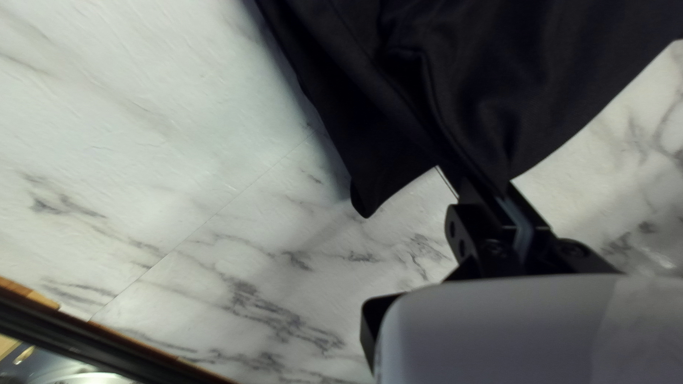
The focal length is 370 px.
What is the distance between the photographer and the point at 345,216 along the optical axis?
0.289m

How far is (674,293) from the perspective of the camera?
7.6 centimetres

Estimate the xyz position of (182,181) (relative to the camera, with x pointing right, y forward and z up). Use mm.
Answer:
(-96, 243, 8)

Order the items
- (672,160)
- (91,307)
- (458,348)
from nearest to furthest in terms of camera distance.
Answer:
(458,348) → (91,307) → (672,160)

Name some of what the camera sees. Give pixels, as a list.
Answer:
- t-shirt (499, 79)

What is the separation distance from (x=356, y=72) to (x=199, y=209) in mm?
144

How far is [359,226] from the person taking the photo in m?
0.298

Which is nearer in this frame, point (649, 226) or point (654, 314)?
point (654, 314)

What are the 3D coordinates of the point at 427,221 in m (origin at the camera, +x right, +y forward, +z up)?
(0.081, 0.312, -0.023)

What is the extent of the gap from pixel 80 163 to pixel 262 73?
120 mm

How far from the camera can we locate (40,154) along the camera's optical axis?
214 millimetres

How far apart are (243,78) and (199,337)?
0.234 metres

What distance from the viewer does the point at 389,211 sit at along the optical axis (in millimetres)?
296

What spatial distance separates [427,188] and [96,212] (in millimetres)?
232

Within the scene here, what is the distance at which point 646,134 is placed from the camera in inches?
12.28

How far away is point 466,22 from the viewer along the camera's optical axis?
20.2cm

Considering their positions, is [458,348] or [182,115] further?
[182,115]

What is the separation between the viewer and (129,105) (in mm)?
210
